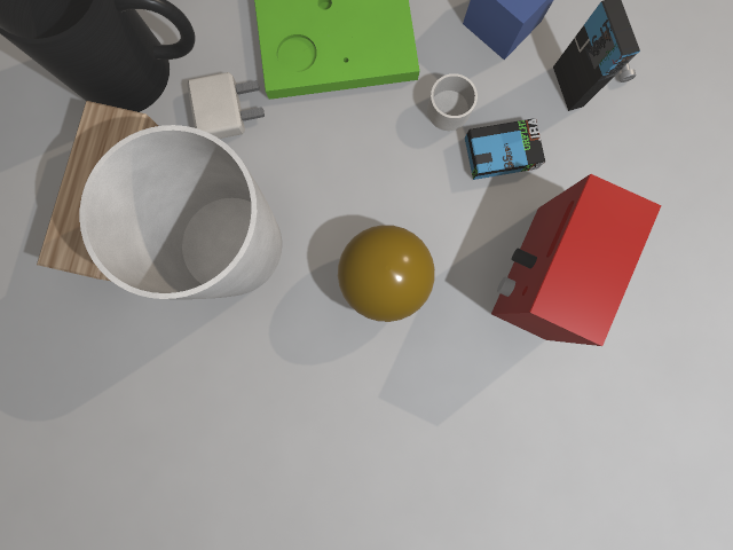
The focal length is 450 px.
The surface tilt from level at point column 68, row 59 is 90°.
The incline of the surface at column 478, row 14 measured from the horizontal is 90°.
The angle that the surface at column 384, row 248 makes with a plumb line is 66°.
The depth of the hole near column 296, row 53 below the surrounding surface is 0.4 cm.
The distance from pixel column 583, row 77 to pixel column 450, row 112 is 9.6 cm.
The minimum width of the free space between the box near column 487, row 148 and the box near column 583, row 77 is 3.5 cm.
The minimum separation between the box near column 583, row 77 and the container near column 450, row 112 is 7.3 cm.
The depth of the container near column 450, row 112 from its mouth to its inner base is 2.0 cm.
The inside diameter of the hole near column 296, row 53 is 3.1 cm.
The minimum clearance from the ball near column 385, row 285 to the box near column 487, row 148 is 7.1 cm.
